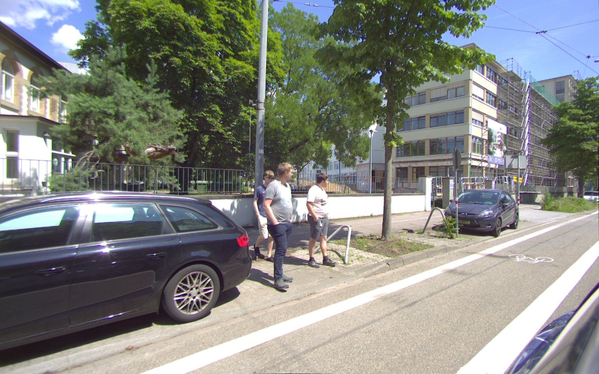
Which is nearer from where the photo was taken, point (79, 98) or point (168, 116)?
point (79, 98)

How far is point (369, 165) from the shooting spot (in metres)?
66.2

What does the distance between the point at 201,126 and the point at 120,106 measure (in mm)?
11240

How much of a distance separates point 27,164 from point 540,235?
64.7 ft

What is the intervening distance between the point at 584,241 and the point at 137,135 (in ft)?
44.4

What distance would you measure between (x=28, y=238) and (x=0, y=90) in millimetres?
14902

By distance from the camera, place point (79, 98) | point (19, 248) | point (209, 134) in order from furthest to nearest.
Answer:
point (209, 134) → point (79, 98) → point (19, 248)

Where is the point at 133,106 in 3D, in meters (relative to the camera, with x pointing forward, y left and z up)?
(12.69, 6.66, 3.05)

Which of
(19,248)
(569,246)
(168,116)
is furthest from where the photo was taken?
(168,116)

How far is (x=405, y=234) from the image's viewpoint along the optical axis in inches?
356

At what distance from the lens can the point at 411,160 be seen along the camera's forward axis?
5106 cm

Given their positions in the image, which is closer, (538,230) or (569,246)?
(569,246)

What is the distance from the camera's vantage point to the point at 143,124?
1236 centimetres

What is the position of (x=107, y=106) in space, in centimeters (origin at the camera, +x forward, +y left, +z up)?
(1073, 652, 258)

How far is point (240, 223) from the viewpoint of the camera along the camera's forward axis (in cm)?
435

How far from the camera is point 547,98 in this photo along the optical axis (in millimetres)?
66740

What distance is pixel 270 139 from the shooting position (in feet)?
66.8

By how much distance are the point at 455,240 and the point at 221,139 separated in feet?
49.6

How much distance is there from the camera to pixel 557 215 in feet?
58.0

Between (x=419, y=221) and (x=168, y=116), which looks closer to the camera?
(x=419, y=221)

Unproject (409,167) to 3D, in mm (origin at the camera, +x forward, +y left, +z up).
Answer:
(51023, -18709, 2487)

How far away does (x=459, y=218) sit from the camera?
31.6 ft

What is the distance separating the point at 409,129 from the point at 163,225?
172 feet
